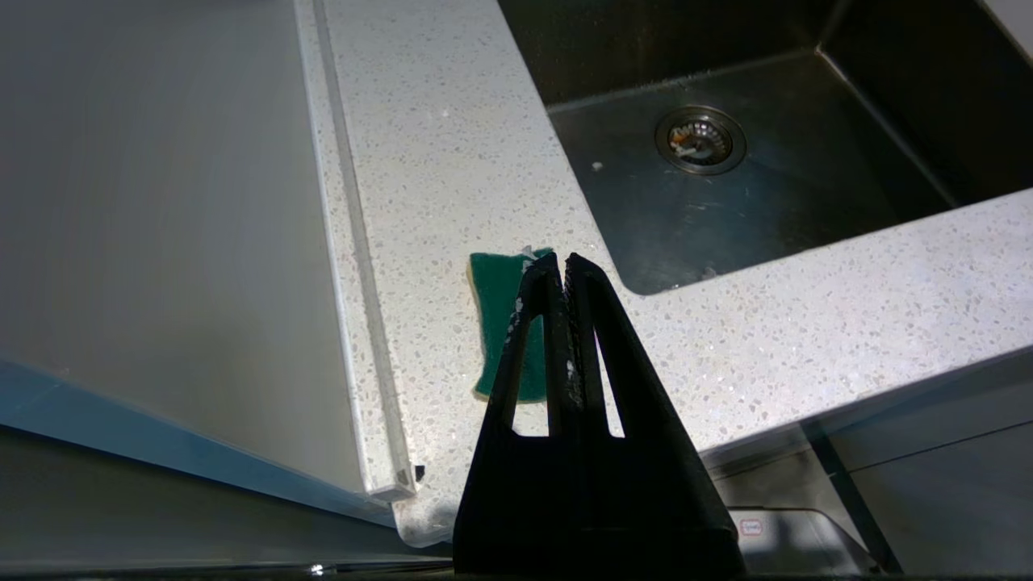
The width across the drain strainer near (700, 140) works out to 0.12 m.
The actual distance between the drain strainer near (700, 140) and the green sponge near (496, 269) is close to 0.47 m.
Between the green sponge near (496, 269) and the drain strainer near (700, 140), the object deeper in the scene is the drain strainer.
